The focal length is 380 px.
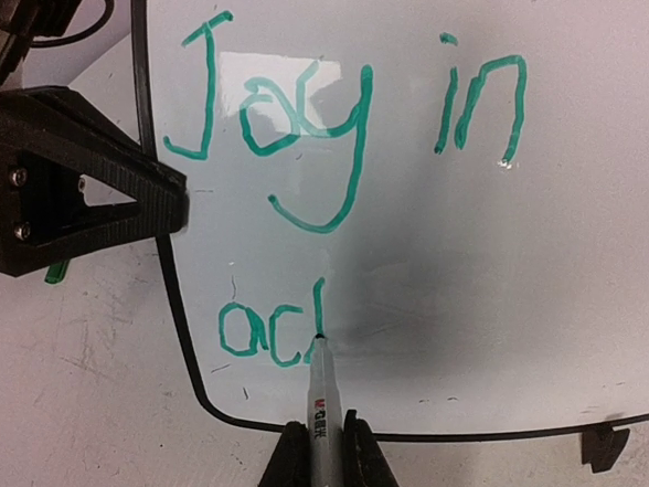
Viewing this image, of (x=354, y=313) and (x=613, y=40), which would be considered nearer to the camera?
(x=613, y=40)

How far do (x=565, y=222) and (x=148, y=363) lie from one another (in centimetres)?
24.3

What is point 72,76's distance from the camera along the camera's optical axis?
499 mm

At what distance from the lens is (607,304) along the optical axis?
126mm

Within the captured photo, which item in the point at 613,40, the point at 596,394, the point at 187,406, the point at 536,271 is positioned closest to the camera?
the point at 613,40

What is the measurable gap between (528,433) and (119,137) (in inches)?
9.03

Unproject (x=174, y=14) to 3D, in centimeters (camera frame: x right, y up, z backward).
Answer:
(-4.7, 7.2, -9.8)

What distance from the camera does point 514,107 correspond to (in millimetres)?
100

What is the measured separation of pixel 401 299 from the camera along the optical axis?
0.444 feet

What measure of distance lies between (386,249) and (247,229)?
0.05m

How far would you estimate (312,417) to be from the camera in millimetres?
94

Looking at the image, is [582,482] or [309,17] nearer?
[309,17]

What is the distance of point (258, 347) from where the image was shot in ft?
0.51

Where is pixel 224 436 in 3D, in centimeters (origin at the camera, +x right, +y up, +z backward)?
(-5.8, -11.1, -19.4)

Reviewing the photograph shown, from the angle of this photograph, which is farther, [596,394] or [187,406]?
[187,406]

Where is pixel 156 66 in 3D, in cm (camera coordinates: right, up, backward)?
(-5.5, 5.8, -10.6)

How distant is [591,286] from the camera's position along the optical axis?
4.86 inches

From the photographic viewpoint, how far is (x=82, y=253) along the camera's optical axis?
0.12 metres

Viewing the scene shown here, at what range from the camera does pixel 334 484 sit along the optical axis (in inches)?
2.81

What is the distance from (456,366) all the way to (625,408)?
0.12m

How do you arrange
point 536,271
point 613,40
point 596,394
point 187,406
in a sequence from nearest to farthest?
1. point 613,40
2. point 536,271
3. point 596,394
4. point 187,406

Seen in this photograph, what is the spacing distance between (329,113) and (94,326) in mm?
238

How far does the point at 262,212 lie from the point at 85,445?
0.679 ft
